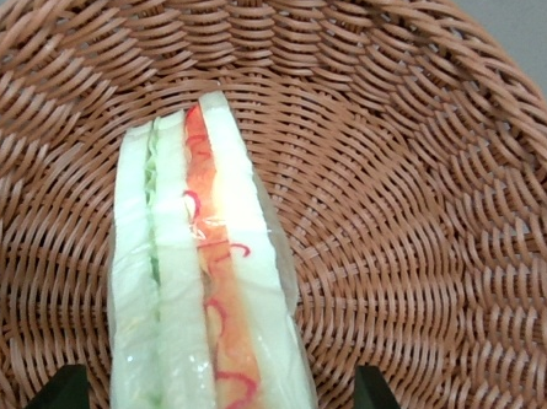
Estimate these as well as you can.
The point at x=338, y=301 or the sandwich at x=202, y=292, farther from camera?
The point at x=338, y=301 is further.

Find the distance between the point at x=473, y=181 and the camera.
Estimated at 21.4cm.

Check whether the distance from the camera to the basket at x=454, y=170 exceeds 30cm.
no

If you measured straight from the point at x=362, y=19 to the basket at x=454, y=170 with a ruler, what would you get?
About 7.9cm, straight-line.

